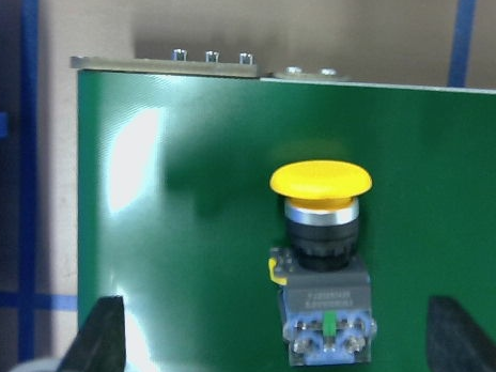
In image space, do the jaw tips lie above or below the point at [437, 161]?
below
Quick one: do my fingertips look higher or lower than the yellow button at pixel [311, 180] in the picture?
lower
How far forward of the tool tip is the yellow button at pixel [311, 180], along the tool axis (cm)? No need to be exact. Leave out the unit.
5
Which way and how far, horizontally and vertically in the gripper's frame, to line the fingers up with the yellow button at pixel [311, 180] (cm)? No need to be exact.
right by 2; up by 3
